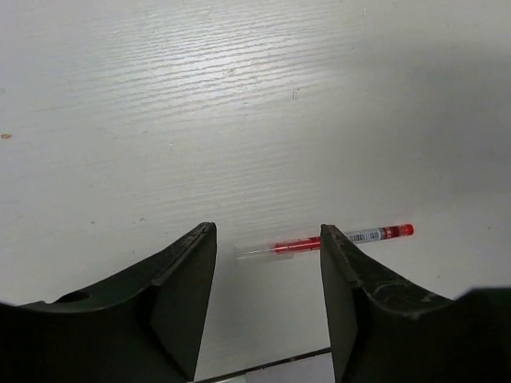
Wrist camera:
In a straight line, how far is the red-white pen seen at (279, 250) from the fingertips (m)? 0.134 m.
